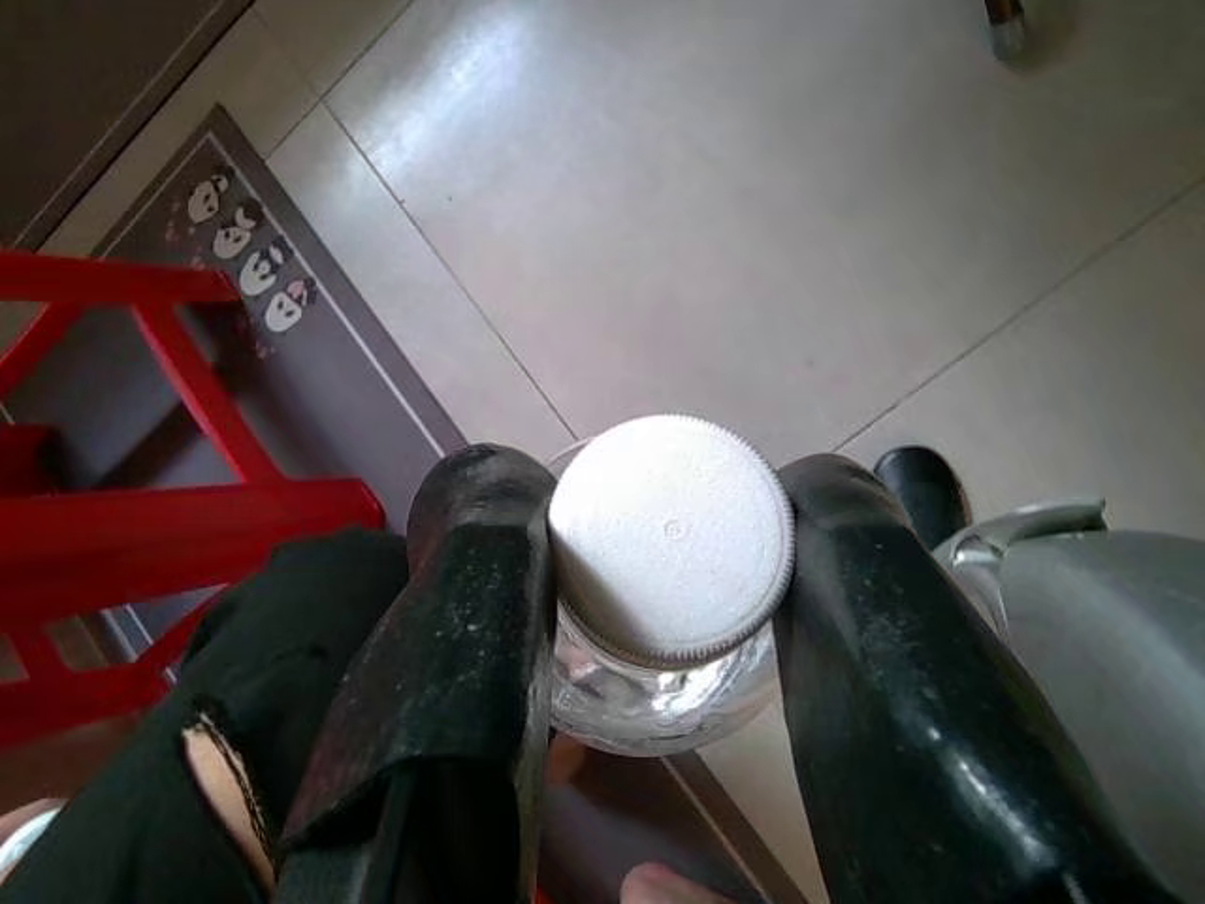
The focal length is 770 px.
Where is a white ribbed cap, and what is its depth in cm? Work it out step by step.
Position in the image: (671, 522)
Endpoints: (654, 416), (694, 663)
Apparent span = sqrt((694 - 654)^2 + (663 - 416)^2) = 250 px
Physical span: about 2.7 cm
Distance from the camera = focal length * physical span / apparent span = 770 * 2.7 / 250 = 8.3 cm
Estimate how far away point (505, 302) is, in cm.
71.7
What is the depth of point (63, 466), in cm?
86.7
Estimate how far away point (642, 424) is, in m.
0.087
